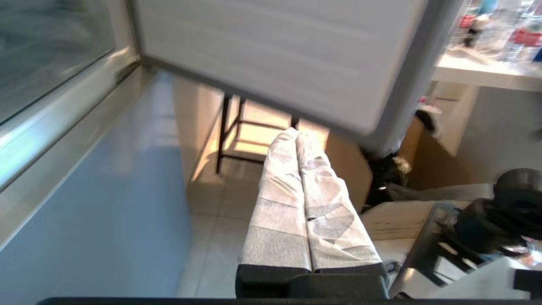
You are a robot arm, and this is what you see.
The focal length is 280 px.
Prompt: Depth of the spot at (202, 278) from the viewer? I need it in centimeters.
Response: 112.1 centimeters

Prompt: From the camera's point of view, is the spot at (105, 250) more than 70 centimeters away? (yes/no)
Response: No

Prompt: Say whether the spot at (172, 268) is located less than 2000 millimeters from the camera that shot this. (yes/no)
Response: Yes

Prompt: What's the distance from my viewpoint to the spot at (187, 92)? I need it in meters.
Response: 1.205 meters

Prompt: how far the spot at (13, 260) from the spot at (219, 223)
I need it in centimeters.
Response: 104.4 centimeters

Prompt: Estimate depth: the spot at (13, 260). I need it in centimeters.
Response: 32.1 centimeters

